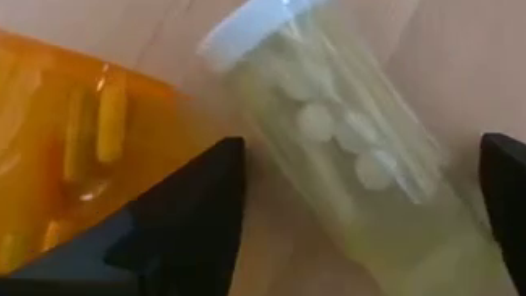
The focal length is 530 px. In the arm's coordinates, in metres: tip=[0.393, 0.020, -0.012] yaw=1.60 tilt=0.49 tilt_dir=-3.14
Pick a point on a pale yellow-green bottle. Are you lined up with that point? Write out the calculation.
Pale yellow-green bottle: pixel (343, 143)
Spot straight below the gripper: (368, 168)
Offset right in the image: about -0.007 m
Offset up in the image: about 0.005 m
Image right, in the arm's axes = (cos(yaw), sin(yaw)) = (cos(1.60), sin(1.60)) = (-0.029, 1.000)
Image up, in the arm's axes = (-sin(yaw), cos(yaw)) = (-1.000, -0.029)
Move = offset right * image right + offset up * image up = -0.007 * (-0.029, 1.000) + 0.005 * (-1.000, -0.029) = (-0.005, -0.007) m
New position = tip + move = (0.393, 0.020) + (-0.005, -0.007) = (0.388, 0.013) m
Length of the move = sqrt((-0.005)^2 + (-0.007)^2) = 0.009 m
Lined up (within 0.02 m)? 0.009 < 0.02, so yes
